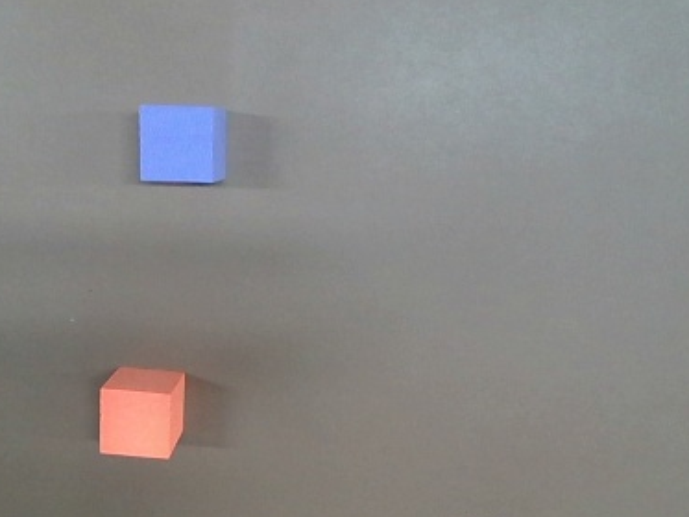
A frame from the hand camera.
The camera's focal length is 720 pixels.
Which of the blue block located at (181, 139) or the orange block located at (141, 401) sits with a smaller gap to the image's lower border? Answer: the orange block
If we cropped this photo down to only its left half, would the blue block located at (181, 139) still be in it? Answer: yes
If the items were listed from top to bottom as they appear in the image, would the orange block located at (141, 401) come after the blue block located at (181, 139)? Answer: yes
